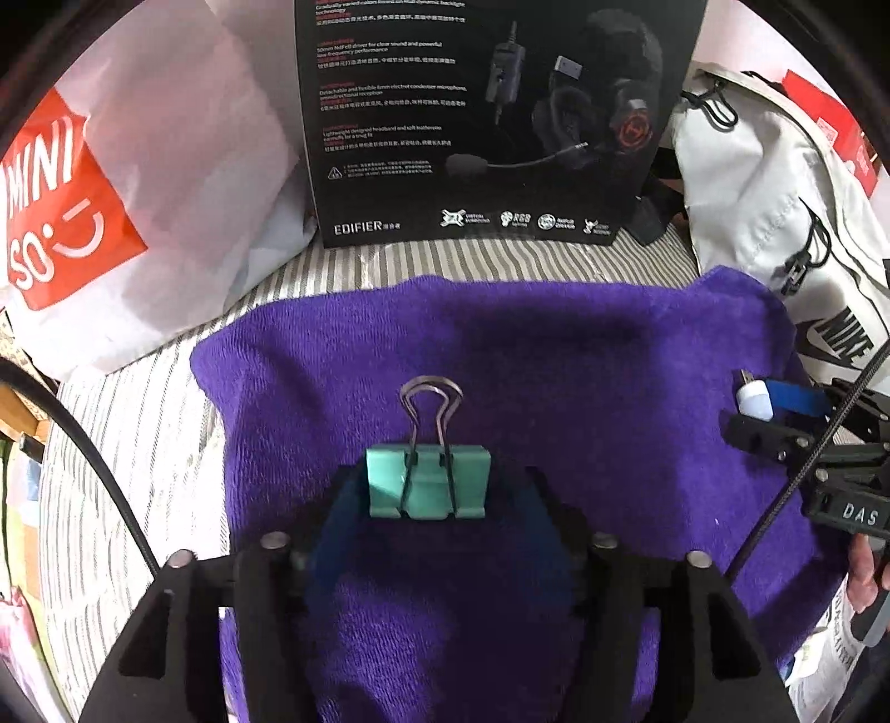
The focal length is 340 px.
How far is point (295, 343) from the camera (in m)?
0.122
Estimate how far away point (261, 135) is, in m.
0.109
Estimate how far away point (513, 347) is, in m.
0.146
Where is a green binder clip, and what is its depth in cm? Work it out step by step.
Position in the image: (415, 480)
Opposite edges: (370, 447), (483, 447)
Apparent size = 483 - 370 = 113 px
Actual size ≈ 3.8 cm
Distance from the camera = focal length × actual size / apparent size = 340 × 3.8 / 113 = 11.4 cm
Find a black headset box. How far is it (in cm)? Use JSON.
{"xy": [452, 119], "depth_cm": 13.2}
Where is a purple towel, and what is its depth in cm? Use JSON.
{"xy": [607, 387], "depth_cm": 15.0}
